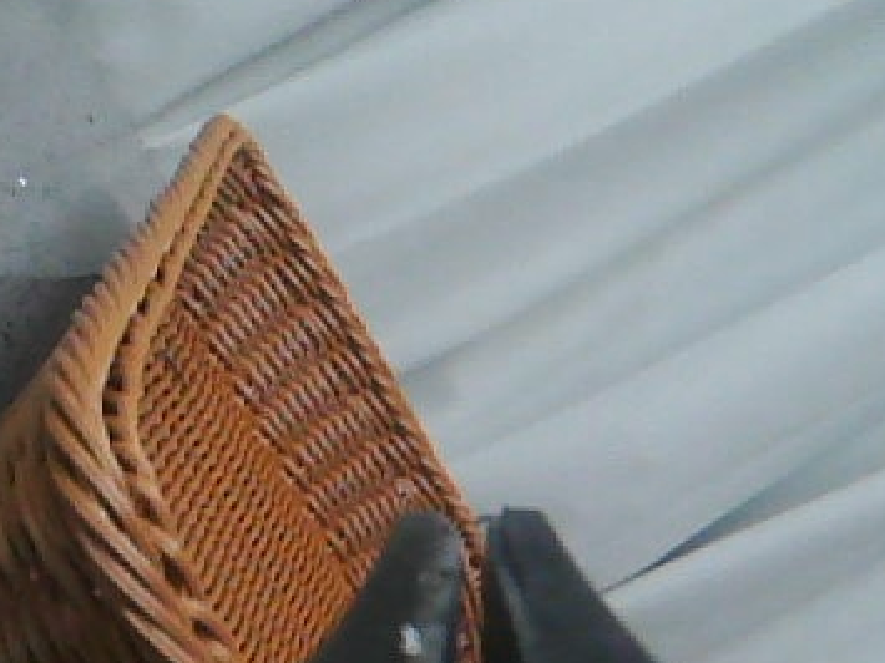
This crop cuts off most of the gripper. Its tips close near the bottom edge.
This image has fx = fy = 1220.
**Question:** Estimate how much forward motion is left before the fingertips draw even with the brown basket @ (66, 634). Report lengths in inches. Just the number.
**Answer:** 3

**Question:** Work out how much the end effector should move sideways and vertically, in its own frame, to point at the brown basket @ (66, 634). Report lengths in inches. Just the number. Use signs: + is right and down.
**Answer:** [-3, 2]

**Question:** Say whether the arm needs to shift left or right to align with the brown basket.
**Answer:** left

